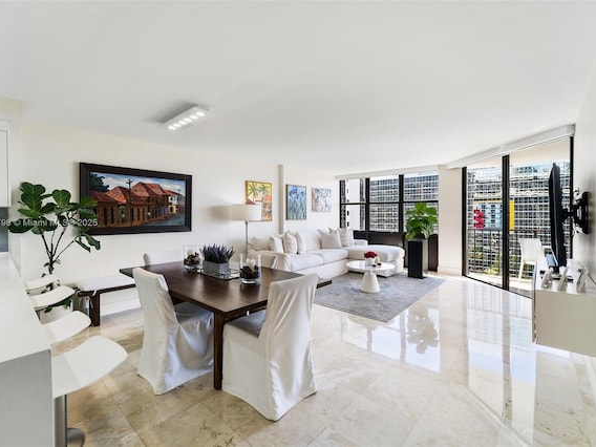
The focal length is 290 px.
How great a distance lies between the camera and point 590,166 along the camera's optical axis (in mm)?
2412

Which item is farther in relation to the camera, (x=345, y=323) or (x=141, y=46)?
(x=345, y=323)

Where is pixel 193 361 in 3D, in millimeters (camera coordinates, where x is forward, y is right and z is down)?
(2337, -850, 1126)

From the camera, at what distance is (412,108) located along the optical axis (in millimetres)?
2819

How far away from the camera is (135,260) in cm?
407

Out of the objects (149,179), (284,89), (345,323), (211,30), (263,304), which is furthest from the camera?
(149,179)

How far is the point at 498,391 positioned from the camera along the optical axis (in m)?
2.11

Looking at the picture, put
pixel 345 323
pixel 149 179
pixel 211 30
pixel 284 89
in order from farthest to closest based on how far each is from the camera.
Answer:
1. pixel 149 179
2. pixel 345 323
3. pixel 284 89
4. pixel 211 30

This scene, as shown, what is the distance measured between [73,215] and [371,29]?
12.1ft

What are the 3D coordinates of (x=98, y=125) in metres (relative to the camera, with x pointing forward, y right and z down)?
(3.37, -2.34, -1.15)

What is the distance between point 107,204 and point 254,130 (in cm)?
217

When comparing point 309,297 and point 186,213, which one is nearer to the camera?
point 309,297

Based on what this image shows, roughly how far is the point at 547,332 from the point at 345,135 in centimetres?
288

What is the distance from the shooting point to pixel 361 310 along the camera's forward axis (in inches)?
153

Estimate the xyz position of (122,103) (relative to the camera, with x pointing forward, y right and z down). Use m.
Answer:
(2.71, -1.66, -1.13)

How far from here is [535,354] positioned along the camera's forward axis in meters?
2.67

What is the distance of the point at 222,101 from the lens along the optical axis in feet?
8.72

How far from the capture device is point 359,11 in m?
1.48

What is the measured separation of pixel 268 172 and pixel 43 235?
12.3 ft

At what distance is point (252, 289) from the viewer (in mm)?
2302

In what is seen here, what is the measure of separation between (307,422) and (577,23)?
9.31 ft

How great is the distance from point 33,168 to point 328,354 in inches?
151

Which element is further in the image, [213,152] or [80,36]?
[213,152]
